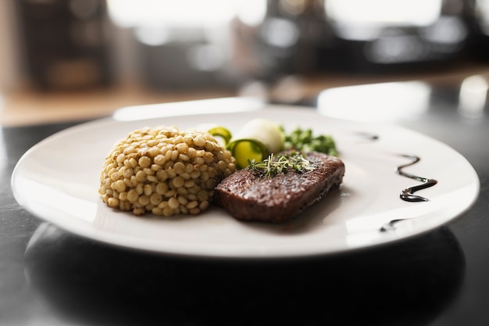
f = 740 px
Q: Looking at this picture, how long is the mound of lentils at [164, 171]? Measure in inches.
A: 3.4 inches
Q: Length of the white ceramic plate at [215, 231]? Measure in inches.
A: 11.1 inches
